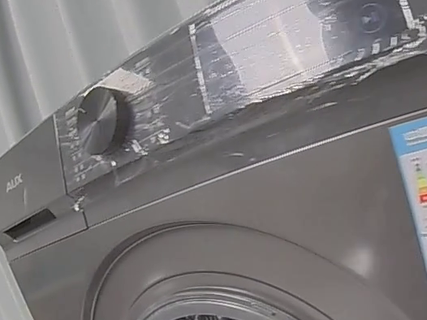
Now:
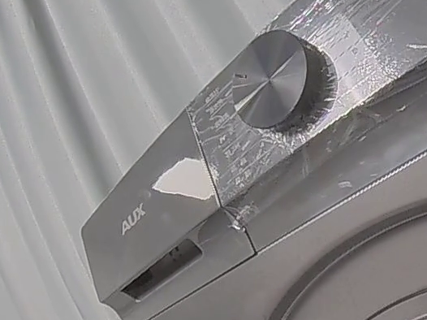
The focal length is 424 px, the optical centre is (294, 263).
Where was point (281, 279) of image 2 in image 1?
[102, 249]
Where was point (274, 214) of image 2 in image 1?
[99, 206]
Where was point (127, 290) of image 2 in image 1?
[7, 232]
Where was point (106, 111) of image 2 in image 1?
[29, 39]
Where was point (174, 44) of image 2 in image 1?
out of view
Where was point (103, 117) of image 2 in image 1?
[25, 44]
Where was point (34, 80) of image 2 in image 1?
out of view
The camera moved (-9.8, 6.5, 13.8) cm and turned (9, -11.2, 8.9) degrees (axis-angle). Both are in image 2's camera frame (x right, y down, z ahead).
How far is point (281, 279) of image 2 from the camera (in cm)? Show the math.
Match in image 1: (102, 249)
Lens distortion: too large to triangulate
Depth by eye ~ 29.6 cm
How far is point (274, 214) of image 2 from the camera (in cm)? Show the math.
Match in image 1: (99, 206)
Lens distortion: too large to triangulate
Depth by eye ~ 28.1 cm
